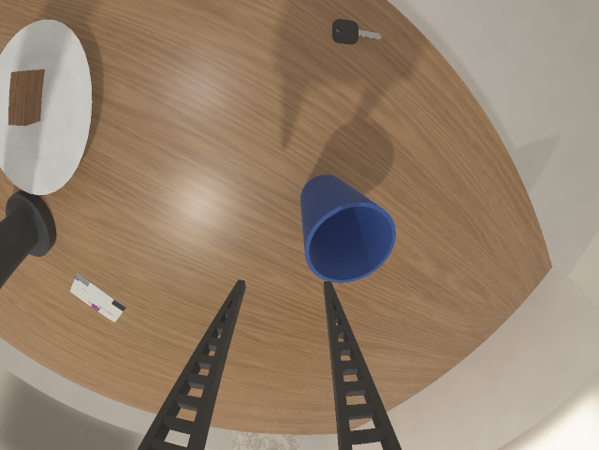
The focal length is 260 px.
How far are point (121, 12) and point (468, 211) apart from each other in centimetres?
45.5

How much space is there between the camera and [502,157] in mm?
264

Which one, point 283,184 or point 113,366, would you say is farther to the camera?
point 113,366

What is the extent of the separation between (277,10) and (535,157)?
1.772 metres

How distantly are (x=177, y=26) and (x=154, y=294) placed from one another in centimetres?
30.0

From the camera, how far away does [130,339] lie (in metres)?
0.326

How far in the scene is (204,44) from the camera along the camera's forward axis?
167mm

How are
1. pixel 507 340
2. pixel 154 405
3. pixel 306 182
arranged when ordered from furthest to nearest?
pixel 507 340 > pixel 154 405 > pixel 306 182

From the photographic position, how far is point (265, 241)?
0.271 m

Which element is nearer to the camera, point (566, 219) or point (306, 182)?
point (306, 182)

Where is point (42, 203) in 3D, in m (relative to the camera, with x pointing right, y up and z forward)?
(-0.303, 0.025, 0.194)

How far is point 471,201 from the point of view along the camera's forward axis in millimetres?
291

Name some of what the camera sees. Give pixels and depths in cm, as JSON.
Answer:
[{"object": "plate", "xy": [60, 108], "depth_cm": 15.5}, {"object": "card", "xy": [96, 298], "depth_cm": 27.5}, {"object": "cup", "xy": [344, 232], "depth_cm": 24.1}, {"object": "block", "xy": [37, 103], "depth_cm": 13.8}, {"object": "key", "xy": [350, 32], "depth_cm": 17.6}]

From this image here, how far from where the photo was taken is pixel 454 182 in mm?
272

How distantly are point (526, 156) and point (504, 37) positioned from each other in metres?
0.707

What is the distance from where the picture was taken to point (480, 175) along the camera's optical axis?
27.3 cm

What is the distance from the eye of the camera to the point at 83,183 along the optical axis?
7.94 inches

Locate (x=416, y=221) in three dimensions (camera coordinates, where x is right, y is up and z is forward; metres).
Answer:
(0.143, 0.004, 0.291)
